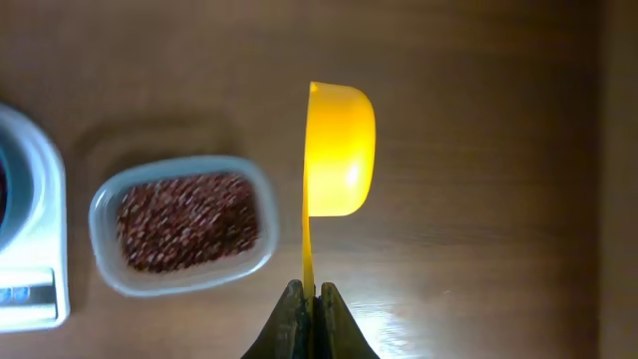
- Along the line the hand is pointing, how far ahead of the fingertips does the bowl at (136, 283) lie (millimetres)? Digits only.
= 155
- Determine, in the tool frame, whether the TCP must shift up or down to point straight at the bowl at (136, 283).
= down
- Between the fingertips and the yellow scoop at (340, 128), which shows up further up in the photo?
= the yellow scoop at (340, 128)
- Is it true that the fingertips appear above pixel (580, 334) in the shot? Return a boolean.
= true
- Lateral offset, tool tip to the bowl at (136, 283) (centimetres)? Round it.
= 17 left
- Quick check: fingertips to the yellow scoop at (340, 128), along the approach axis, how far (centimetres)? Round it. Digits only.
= 5
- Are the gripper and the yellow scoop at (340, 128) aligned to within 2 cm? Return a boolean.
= false
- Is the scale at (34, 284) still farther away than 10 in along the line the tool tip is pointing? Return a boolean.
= false
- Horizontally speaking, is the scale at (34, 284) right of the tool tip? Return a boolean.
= false
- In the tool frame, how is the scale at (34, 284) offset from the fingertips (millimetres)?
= 280 left, 156 down, 171 forward
